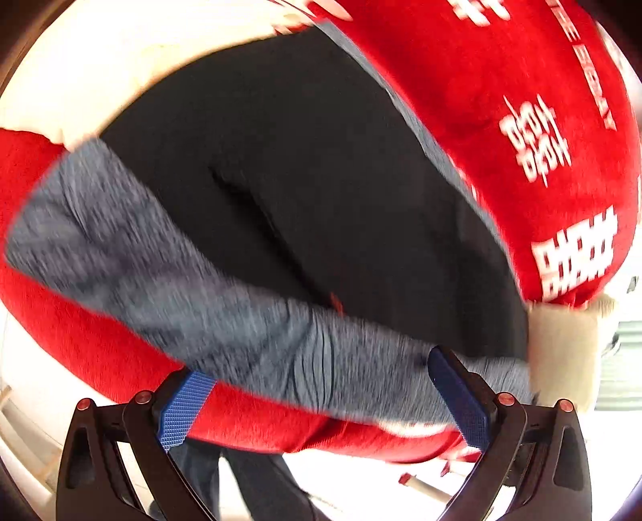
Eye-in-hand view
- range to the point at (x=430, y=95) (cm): 30.0
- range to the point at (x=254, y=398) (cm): 14.5
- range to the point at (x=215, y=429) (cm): 13.3
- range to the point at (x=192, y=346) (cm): 8.5
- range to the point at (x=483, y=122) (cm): 29.4
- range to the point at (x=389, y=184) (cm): 20.3
